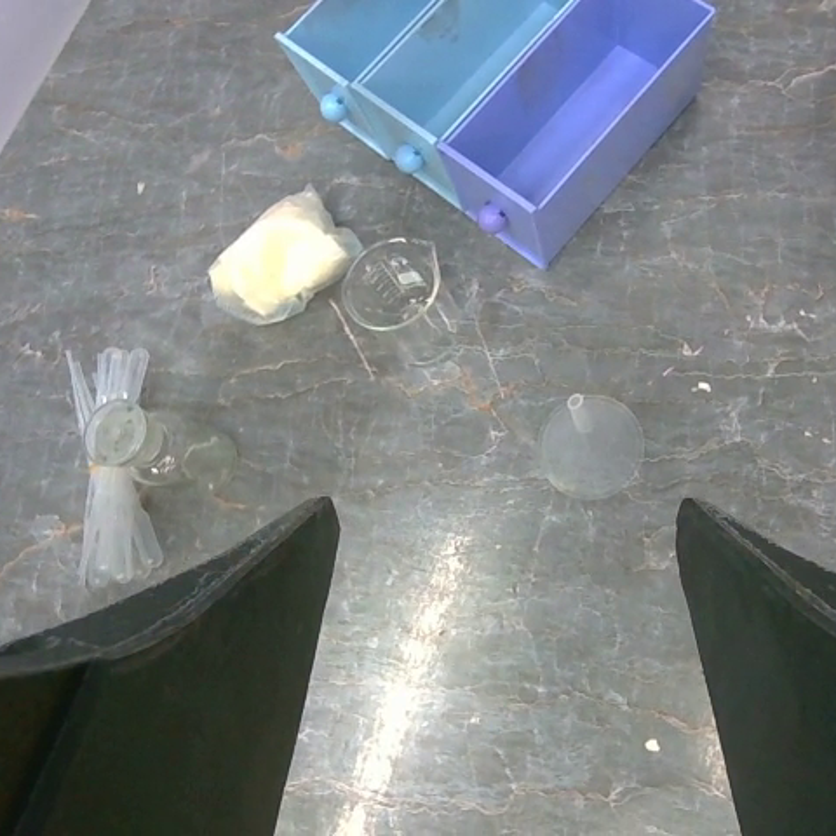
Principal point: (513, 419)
Where would the funnel be in the camera's coordinate system (x right, y up, z backward)? Give x, y, z in inches.
[1.8, -0.6, -16.2]
